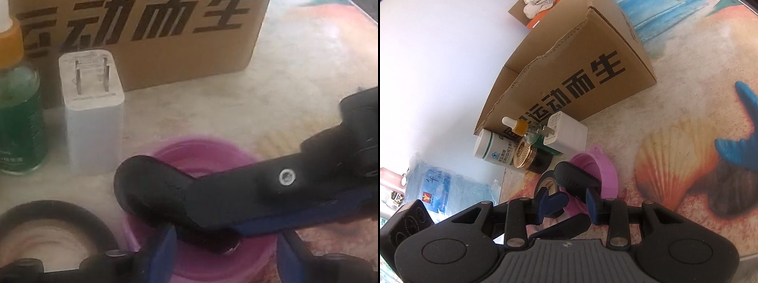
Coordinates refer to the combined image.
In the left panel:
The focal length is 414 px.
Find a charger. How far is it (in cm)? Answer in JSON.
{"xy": [92, 115], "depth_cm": 16.6}
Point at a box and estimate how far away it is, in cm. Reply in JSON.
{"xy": [50, 10], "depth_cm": 16.7}
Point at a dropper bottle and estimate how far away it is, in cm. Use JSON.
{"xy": [9, 104], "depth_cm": 15.1}
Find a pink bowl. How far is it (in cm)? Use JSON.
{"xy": [216, 268], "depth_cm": 16.2}
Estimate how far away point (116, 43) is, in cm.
20.1
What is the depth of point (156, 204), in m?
0.143
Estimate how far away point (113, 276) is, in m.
0.088
